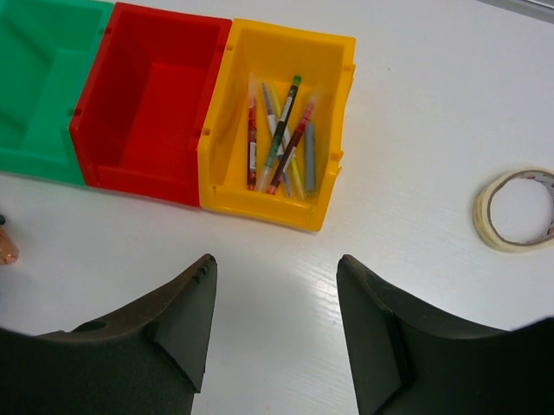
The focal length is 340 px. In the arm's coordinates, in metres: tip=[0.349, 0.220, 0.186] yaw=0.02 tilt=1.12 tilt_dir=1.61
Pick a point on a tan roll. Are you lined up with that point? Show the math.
Tan roll: pixel (539, 175)
Spot straight below the gripper: (289, 287)
Gap right in the image ≈ 0.263 m
Gap up in the image ≈ 0.109 m
Image right, in the arm's axes = (cos(yaw), sin(yaw)) = (cos(0.02), sin(0.02)) = (1.000, 0.020)
Image up, in the arm's axes = (-sin(yaw), cos(yaw)) = (-0.020, 1.000)
Move = gap right * image right + gap up * image up = 0.263 * (1.000, 0.020) + 0.109 * (-0.020, 1.000) = (0.261, 0.114) m
Goal = tip + move = (0.349, 0.220) + (0.261, 0.114) = (0.610, 0.334) m
Length of the move = sqrt(0.261^2 + 0.114^2) = 0.285 m
Lined up (within 0.02 m)? 0.285 >= 0.02, so no
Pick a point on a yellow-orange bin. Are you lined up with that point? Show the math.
Yellow-orange bin: pixel (272, 52)
Spot straight below the gripper: (289, 287)
Gap right in the image ≈ -0.010 m
Gap up in the image ≈ 0.228 m
Image right, in the arm's axes = (cos(yaw), sin(yaw)) = (cos(0.02), sin(0.02)) = (1.000, 0.020)
Image up, in the arm's axes = (-sin(yaw), cos(yaw)) = (-0.020, 1.000)
Move = gap right * image right + gap up * image up = -0.010 * (1.000, 0.020) + 0.228 * (-0.020, 1.000) = (-0.015, 0.228) m
Goal = tip + move = (0.349, 0.220) + (-0.015, 0.228) = (0.334, 0.448) m
Length of the move = sqrt((-0.015)^2 + 0.228^2) = 0.228 m
Lined up (within 0.02 m)? 0.228 >= 0.02, so no
